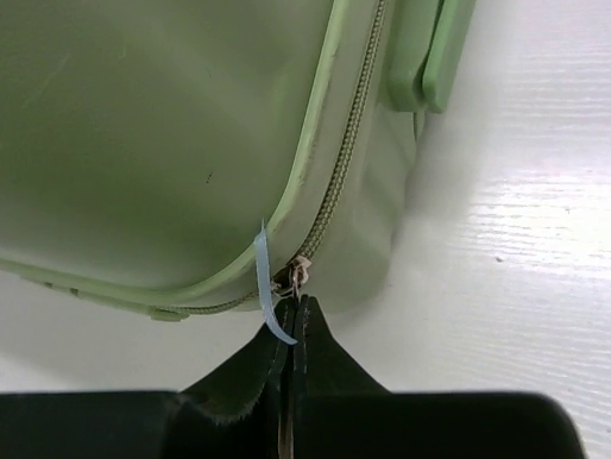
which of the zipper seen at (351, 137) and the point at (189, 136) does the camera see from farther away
The zipper seen at (351, 137) is the farther one.
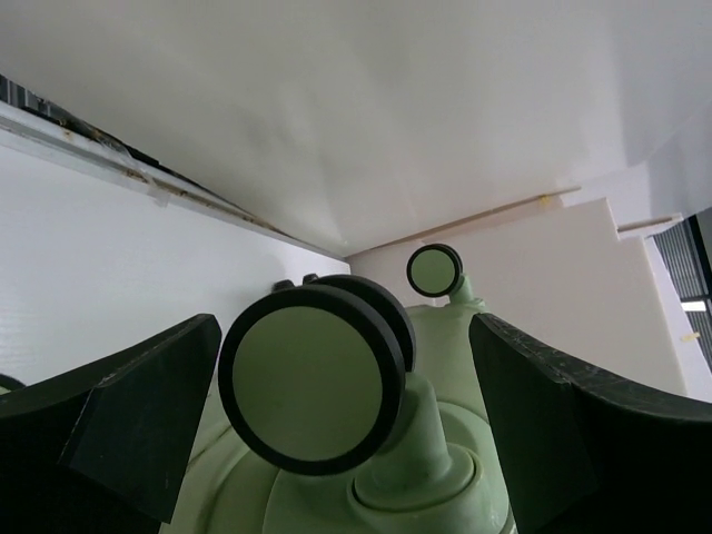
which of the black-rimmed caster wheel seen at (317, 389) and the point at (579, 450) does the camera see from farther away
The black-rimmed caster wheel seen at (317, 389) is the farther one.
